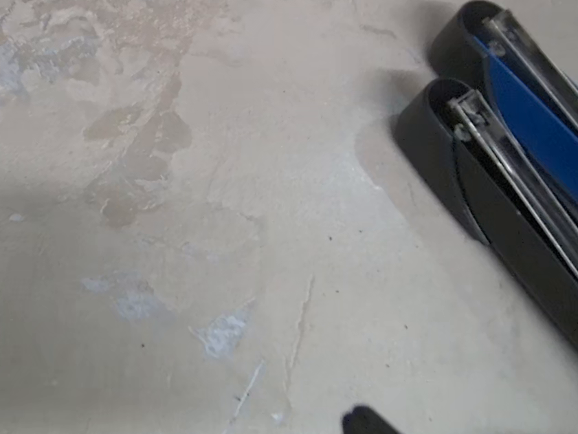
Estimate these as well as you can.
> Tell me how far into the scene the spot at [254, 243] sits, measured from the camera.
A. 61.4 centimeters
B. 20.9 centimeters
C. 105.4 centimeters
D. 35.8 centimeters
B.
> Checking: how far is the spot at [108, 173] from my camera right now?
A. 12.3 centimeters
B. 19.0 centimeters
B.
> Camera-to-spot at [447, 232] range?
A. 10.6 centimeters
B. 7.0 centimeters
C. 24.6 centimeters
D. 16.1 centimeters
C.
